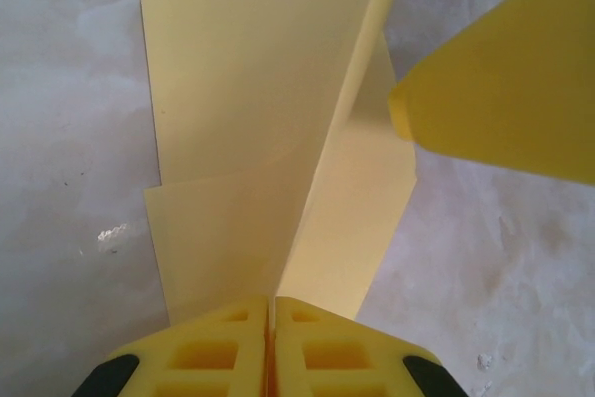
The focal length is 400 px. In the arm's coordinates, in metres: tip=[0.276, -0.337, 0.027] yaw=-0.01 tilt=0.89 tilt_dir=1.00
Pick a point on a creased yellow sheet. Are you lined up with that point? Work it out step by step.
Creased yellow sheet: at (265, 18)
Going straight down, the gripper lands at: (244, 311)
Error right in the picture ≈ 0.004 m
Error up in the picture ≈ 0.090 m
Picture right, in the arm's axes = (cos(yaw), sin(yaw)) = (cos(-0.01), sin(-0.01)) = (1.000, -0.010)
Picture up, in the arm's axes = (-sin(yaw), cos(yaw)) = (0.010, 1.000)
Move = error right · picture right + error up · picture up = 0.004 · (1.000, -0.010) + 0.090 · (0.010, 1.000) = (0.005, 0.090) m
New position = tip + move = (0.276, -0.337) + (0.005, 0.090) = (0.281, -0.247) m
Distance to move = √(0.005² + 0.090²) = 0.090 m
Lined up (within 0.02 m)? 0.090 ≥ 0.02, so no
